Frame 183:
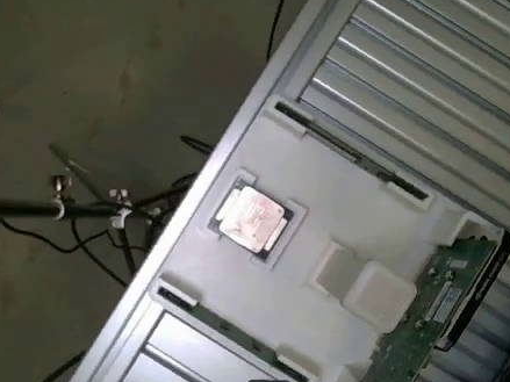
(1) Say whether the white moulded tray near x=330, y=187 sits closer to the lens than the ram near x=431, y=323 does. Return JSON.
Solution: {"answer": false}
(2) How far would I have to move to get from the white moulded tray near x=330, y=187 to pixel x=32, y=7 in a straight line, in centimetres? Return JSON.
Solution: {"answer_cm": 126}
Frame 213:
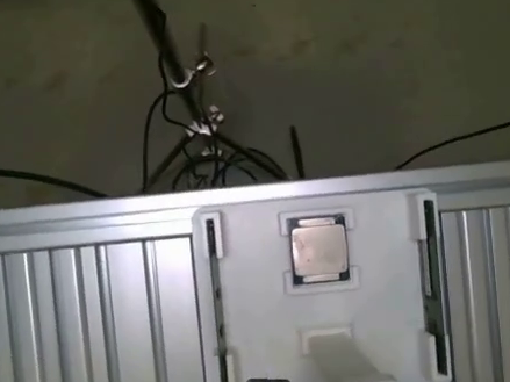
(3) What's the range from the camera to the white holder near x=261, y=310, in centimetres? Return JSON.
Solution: {"answer_cm": 36}
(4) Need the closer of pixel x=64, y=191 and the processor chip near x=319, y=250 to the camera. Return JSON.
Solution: {"answer": "processor chip near x=319, y=250"}
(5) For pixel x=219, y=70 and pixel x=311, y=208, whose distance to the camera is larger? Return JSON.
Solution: {"answer": "pixel x=219, y=70"}
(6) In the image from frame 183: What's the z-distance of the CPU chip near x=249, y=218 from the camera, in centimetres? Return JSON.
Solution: {"answer_cm": 36}
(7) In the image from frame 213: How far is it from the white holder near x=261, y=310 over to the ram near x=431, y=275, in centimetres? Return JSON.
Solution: {"answer_cm": 14}
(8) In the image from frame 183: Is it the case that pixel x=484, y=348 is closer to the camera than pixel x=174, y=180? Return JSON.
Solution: {"answer": true}
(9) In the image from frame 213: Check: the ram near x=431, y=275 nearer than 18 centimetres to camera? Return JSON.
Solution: {"answer": false}
